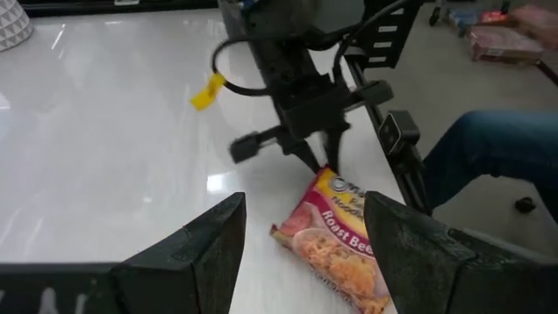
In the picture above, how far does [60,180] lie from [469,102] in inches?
78.72

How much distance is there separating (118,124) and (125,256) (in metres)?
0.207

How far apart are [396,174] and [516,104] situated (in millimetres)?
1886

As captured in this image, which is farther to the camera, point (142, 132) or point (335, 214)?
point (142, 132)

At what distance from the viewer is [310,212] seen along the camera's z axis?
284 mm

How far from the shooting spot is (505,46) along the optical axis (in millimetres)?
1925

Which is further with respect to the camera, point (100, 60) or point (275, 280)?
point (100, 60)

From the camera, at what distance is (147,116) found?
16.78 inches

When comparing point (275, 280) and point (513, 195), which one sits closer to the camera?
point (275, 280)

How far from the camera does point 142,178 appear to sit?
36.0cm

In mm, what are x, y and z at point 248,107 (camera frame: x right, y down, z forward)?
(-46, -76, 436)

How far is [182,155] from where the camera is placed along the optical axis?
14.99 inches

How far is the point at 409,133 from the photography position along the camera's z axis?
340 millimetres

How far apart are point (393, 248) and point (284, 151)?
0.226 m

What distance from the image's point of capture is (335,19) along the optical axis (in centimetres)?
21.9

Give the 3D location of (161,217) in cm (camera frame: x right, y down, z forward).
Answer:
(-13.5, 7.0, 32.7)

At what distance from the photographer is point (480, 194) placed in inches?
50.71

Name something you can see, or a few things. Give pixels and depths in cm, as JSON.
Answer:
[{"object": "packet", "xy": [339, 240], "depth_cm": 26.6}]
